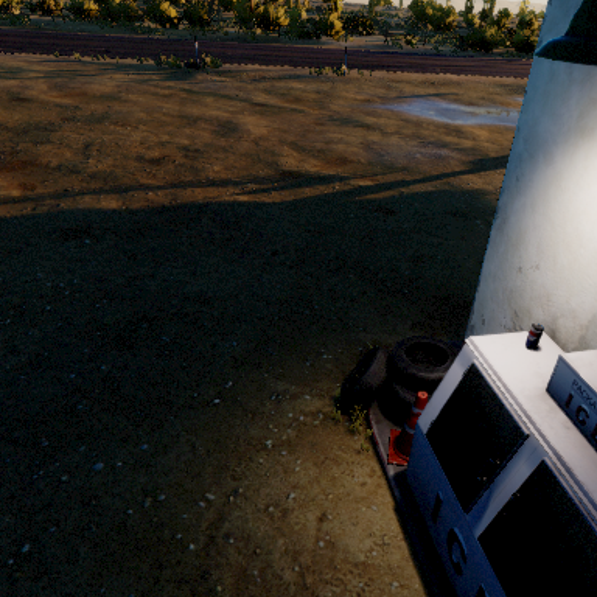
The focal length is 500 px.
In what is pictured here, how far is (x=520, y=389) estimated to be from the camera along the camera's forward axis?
9.75 ft

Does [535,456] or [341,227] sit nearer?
[535,456]

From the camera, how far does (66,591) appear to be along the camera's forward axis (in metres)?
3.72

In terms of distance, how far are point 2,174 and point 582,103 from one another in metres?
11.6

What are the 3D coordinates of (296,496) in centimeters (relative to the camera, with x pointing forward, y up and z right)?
(420, -171, 0)

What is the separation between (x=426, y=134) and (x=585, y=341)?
13.8 meters

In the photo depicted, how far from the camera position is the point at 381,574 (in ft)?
11.7

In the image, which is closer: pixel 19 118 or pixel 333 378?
pixel 333 378

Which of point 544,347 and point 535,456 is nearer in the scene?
point 535,456

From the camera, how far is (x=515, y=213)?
3.89 meters

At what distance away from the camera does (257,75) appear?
22.5 metres

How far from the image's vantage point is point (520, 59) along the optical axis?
33.8 m

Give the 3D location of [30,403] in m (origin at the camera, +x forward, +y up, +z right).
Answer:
(5.55, -1.12, -2.74)

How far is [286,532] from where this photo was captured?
392 centimetres

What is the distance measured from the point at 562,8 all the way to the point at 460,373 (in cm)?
255

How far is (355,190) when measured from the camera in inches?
442

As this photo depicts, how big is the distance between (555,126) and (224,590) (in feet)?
13.4

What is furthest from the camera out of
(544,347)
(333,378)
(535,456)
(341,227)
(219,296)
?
(341,227)

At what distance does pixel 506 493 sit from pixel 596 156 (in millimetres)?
2179

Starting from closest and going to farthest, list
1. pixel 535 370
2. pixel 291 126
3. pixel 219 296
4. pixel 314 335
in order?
pixel 535 370 < pixel 314 335 < pixel 219 296 < pixel 291 126

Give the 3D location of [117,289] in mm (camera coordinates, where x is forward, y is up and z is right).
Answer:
(7476, 86, -2485)

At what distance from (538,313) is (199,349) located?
4.03 metres

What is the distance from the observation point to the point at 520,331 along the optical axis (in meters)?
3.88
